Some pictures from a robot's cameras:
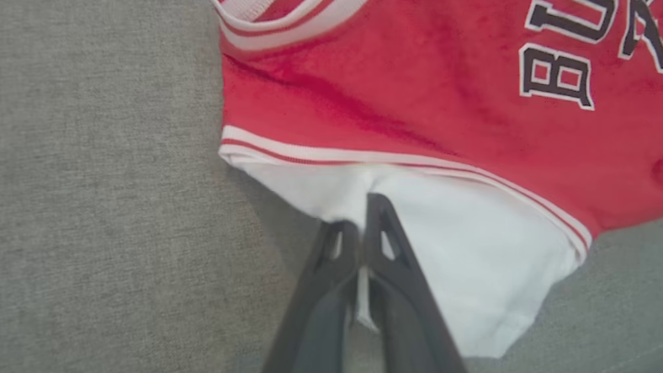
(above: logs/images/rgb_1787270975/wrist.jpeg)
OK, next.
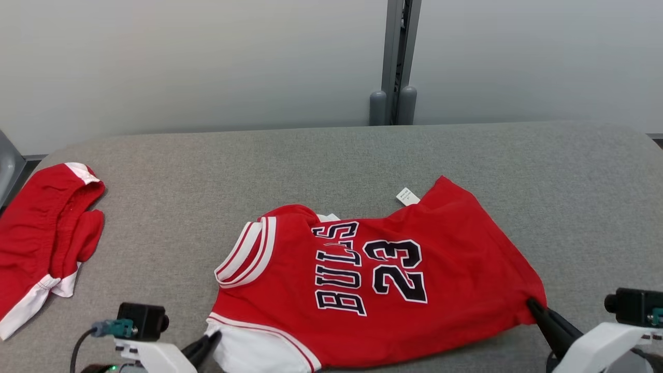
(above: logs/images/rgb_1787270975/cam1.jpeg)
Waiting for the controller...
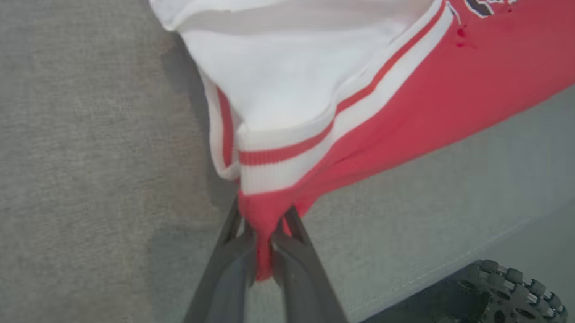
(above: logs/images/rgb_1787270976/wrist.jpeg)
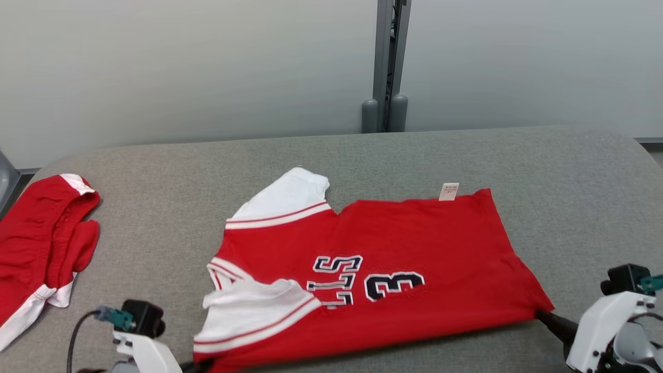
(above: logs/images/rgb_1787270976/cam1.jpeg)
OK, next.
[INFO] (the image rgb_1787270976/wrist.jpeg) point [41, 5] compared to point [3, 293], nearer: point [3, 293]
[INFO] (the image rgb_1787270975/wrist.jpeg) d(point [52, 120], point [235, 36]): 8 centimetres
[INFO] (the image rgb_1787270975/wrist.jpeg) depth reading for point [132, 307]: 16 centimetres
